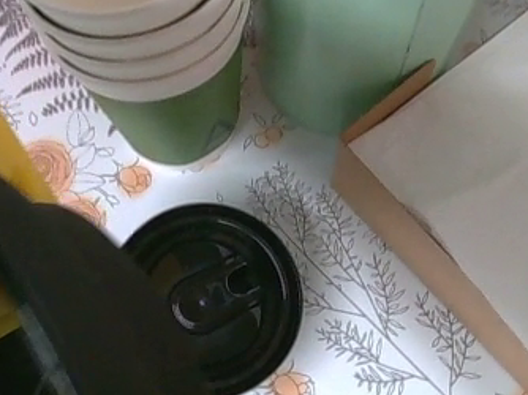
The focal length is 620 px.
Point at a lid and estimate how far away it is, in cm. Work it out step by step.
Position in the image: (225, 275)
Edge pixels: (180, 208), (276, 367)
Size in pixels = √((276 − 180)² + (367 − 208)²) = 186 px
Physical size ≈ 8.5 cm
Depth = focal length × physical size / size in pixels = 620 × 8.5 / 186 = 28.3 cm
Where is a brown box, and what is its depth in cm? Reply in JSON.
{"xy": [354, 182], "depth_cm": 29.5}
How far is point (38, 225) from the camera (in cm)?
8.0
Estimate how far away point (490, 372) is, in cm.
28.6
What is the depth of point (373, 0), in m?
0.235
